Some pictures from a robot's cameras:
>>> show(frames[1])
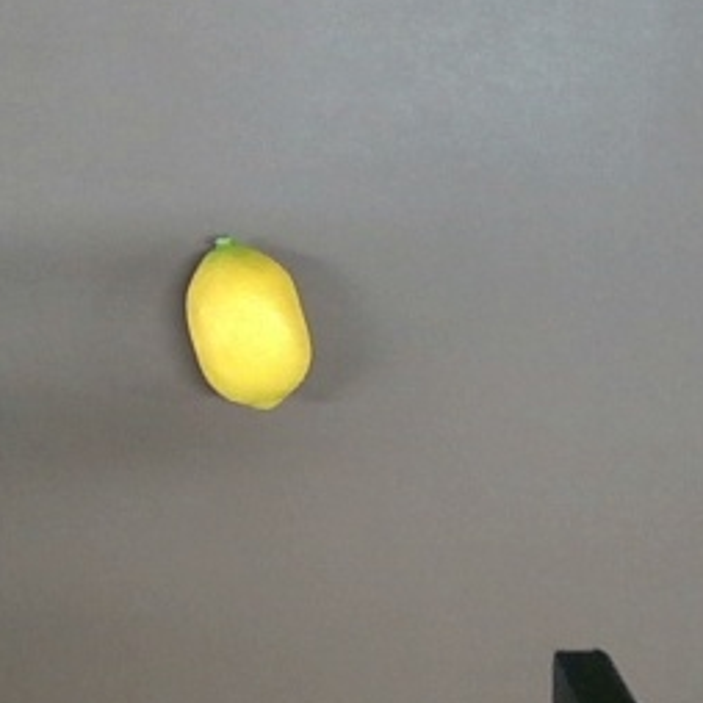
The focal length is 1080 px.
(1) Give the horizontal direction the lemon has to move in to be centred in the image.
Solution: right
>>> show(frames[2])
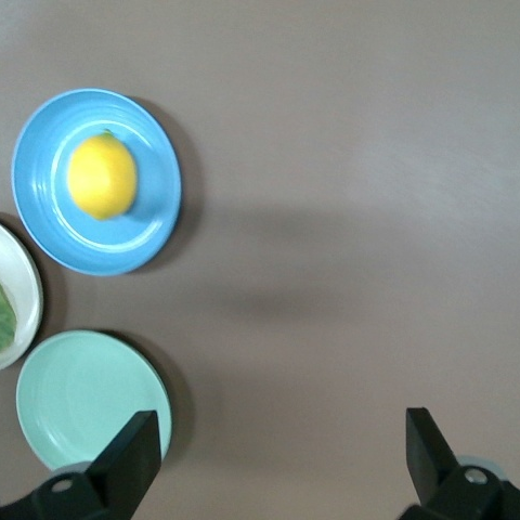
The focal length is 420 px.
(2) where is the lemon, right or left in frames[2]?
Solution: left
